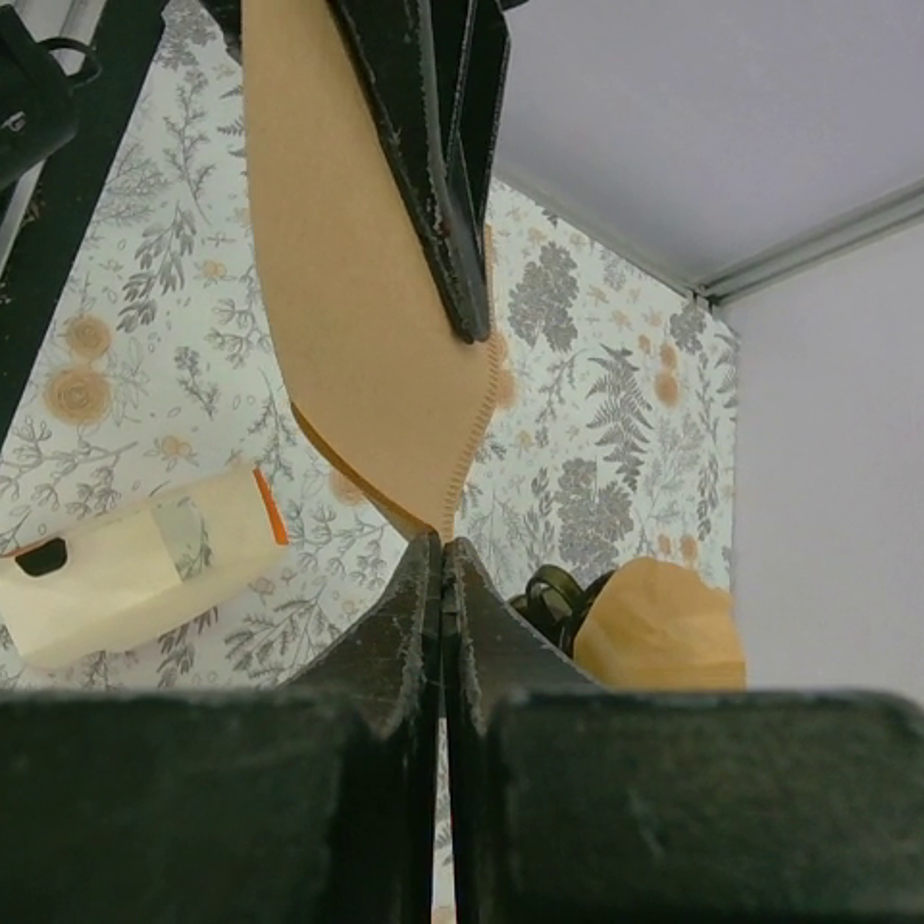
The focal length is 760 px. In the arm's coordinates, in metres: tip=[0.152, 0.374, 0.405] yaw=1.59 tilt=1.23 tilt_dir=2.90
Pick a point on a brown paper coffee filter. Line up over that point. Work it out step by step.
Brown paper coffee filter: pixel (391, 395)
Where the gripper would land: (74, 630)
Offset right in the picture ≈ -0.012 m, ignoring height (the point only appears right of the landing spot because of the viewpoint)
Offset up in the picture ≈ 0.029 m
Picture right, in the arm's axes = (cos(yaw), sin(yaw)) = (cos(1.59), sin(1.59)) = (-0.019, 1.000)
Picture up, in the arm's axes = (-sin(yaw), cos(yaw)) = (-1.000, -0.019)
Move = offset right * picture right + offset up * picture up = -0.012 * (-0.019, 1.000) + 0.029 * (-1.000, -0.019) = (-0.029, -0.013) m
Target = tip + move = (0.152, 0.374) + (-0.029, -0.013) = (0.123, 0.361) m
Length of the move = sqrt((-0.029)^2 + (-0.013)^2) = 0.032 m
Lined up already (within 0.02 m)? 0.032 >= 0.02, so no
